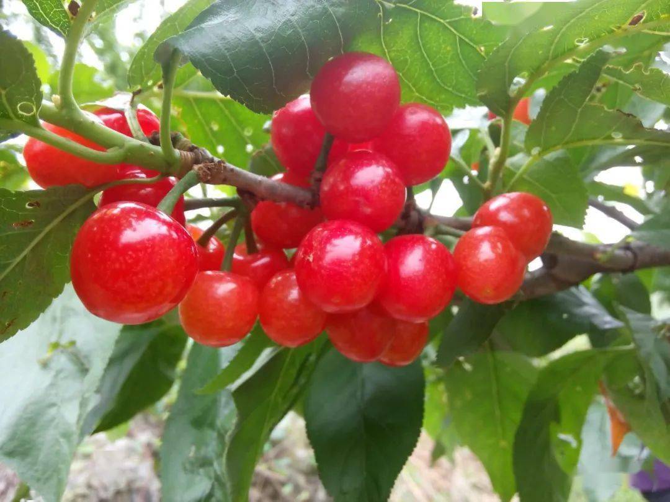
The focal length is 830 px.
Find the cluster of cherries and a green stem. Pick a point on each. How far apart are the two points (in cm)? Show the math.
Cluster of cherries: at (326, 237), depth: about 14.9 cm
Green stem: at (167, 109), depth: about 14.8 cm
Gap across the image: about 3.6 cm
Depth gap = 14.9 - 14.8 = 0.1 cm
Total distance = sqrt(gap across the image^2 + depth gap^2) = sqrt(3.6^2 + 0.1^2) = 3.6 cm
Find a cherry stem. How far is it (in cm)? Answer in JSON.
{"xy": [233, 242], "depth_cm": 17.1}
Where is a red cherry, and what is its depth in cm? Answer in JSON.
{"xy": [131, 262], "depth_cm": 13.8}
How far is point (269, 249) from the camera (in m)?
0.179
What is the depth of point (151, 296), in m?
0.140
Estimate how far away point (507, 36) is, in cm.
17.3
